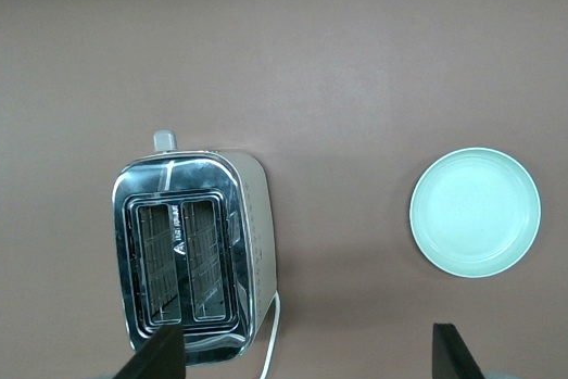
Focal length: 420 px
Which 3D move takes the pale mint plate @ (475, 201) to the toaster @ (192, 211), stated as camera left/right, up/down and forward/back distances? Left: 38.0 centimeters, then down: 0.0 centimeters, then back: 16.5 centimeters.
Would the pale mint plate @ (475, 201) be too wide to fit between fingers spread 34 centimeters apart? No.
